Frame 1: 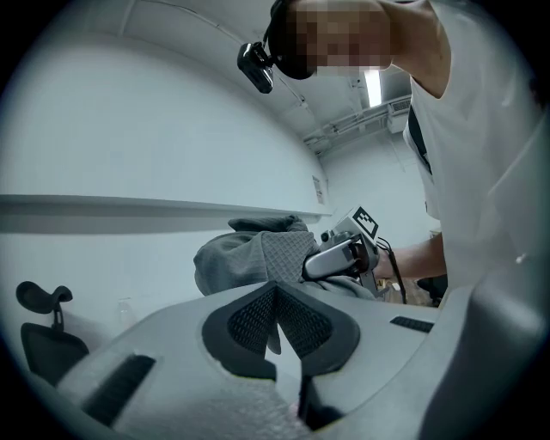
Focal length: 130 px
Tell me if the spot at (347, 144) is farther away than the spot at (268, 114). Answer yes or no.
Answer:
Yes
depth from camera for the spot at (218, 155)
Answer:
Looks like 0.84 m.
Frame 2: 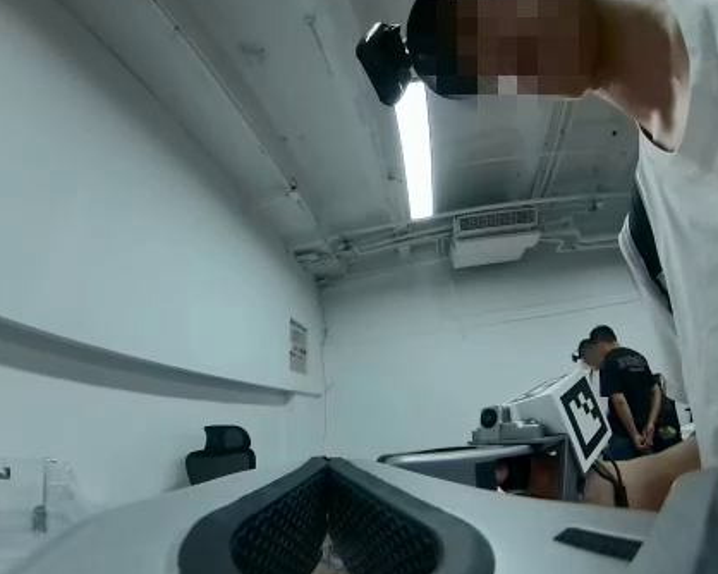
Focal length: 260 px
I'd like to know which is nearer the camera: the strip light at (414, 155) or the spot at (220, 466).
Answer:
Should be the spot at (220, 466).
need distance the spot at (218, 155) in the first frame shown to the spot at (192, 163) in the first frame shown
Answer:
roughly 0.22 m
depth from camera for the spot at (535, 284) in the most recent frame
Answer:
I'd say 2.56 m.
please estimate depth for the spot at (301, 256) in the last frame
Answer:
The camera is 2.67 m from the spot at (301, 256) in the last frame.
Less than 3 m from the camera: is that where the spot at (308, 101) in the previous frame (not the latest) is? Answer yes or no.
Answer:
Yes
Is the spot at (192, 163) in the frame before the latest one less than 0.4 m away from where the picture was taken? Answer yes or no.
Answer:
No
